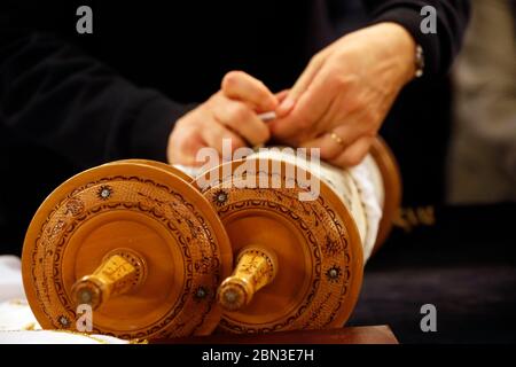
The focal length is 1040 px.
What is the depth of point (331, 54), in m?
1.102
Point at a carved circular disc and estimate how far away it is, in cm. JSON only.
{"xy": [139, 229], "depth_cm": 87.2}
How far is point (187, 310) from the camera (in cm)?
88.5
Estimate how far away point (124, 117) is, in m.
1.244
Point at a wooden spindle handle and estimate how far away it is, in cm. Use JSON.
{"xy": [110, 278], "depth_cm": 82.6}
